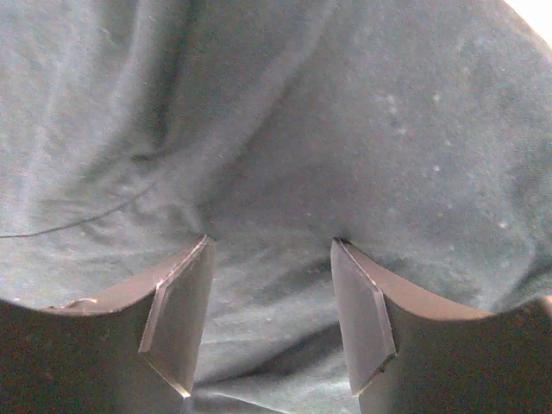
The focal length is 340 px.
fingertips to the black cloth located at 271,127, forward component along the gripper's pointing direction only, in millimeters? 26
